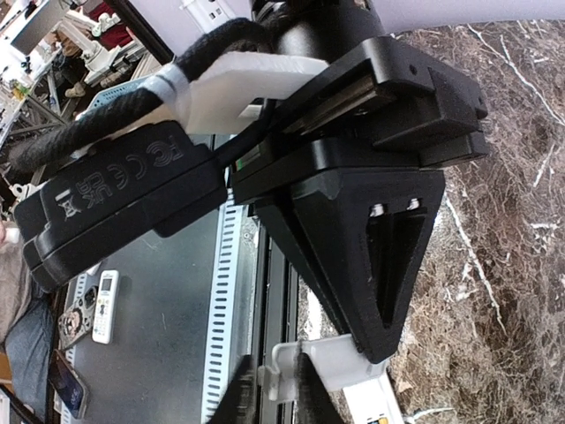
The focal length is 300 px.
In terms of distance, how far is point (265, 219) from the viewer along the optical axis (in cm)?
11.8

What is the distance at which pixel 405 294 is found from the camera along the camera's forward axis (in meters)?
0.110

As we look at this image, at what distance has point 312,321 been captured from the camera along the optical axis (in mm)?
339

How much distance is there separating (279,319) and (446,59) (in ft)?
1.603

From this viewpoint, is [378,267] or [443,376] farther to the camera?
[443,376]

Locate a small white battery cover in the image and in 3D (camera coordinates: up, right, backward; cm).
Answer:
(335, 360), at (-5.6, 2.3, -10.3)

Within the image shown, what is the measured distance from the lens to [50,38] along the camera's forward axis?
2.272 meters

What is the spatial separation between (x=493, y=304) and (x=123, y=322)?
0.539m

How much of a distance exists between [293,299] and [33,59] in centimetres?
364.0

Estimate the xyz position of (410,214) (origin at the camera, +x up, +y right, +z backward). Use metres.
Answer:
(-0.001, 0.054, -0.113)

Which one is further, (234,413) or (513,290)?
(513,290)

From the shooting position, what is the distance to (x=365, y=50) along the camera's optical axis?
6.2 cm

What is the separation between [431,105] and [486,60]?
0.502 meters

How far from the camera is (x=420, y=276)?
310 millimetres

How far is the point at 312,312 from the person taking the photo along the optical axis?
0.344m

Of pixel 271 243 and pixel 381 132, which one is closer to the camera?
pixel 381 132

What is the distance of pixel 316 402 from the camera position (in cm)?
6.4

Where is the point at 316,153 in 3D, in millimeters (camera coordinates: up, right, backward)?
(17, 12, -83)
